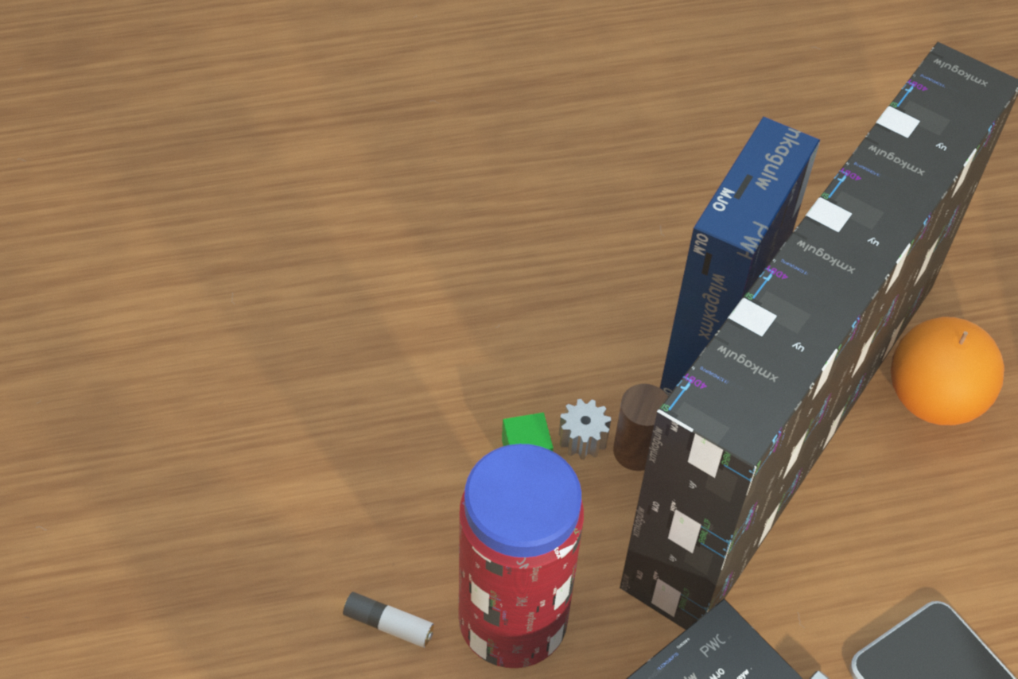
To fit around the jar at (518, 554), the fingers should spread 0.059 m.
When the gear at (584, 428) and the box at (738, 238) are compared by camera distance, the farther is the gear.
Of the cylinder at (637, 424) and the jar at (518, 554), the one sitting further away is the cylinder.
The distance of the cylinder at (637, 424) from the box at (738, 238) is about 0.140 m.
